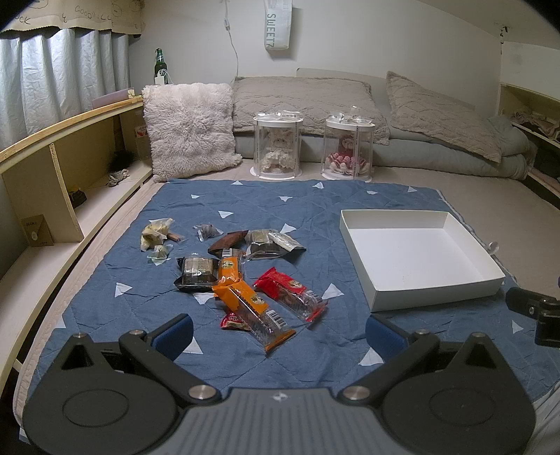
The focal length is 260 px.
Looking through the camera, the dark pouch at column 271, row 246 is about 21.5 in away.
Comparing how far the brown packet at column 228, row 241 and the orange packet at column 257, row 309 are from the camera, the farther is the brown packet.
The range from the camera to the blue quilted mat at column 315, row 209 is 27.7 in.
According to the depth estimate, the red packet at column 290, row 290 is 17.0 in from the camera.
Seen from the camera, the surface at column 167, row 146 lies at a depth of 31.4 in.
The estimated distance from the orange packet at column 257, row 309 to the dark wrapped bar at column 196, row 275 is 5.2 in.
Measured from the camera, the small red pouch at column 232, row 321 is 15.3 in away.
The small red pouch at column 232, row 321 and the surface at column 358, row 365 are 7.8 in apart.
